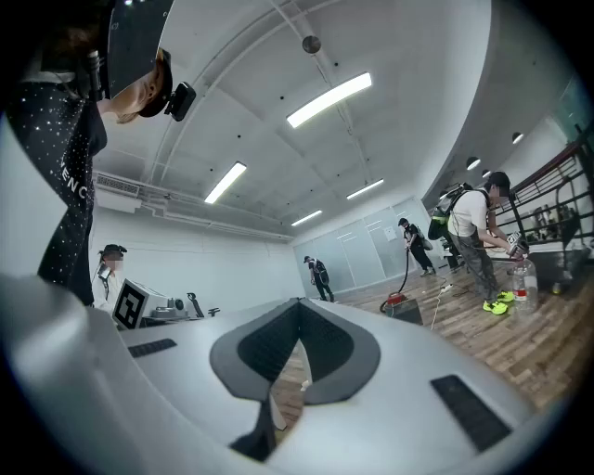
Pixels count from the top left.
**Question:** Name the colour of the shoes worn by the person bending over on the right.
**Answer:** The shoes are bright neon yellow.

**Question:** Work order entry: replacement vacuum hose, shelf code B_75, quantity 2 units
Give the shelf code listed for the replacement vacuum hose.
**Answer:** B_75

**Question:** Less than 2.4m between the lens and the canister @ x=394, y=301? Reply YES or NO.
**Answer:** YES.

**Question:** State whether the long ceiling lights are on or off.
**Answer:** They are on.

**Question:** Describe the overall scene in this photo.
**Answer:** A fisheye view shows a large white room with a wood-look floor and long ceiling lights. Several people in dark caps are spread around the room, some standing and some bending over. A grey and black gripper fills the foreground.

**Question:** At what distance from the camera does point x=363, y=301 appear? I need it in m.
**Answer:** The camera is 3.25m from point x=363, y=301.

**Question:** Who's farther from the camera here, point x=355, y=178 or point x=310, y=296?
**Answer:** Looks like point x=310, y=296.

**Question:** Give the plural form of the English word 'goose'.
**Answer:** Geese

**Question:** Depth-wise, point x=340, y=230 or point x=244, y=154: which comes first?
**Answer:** Point x=244, y=154 sits closer.

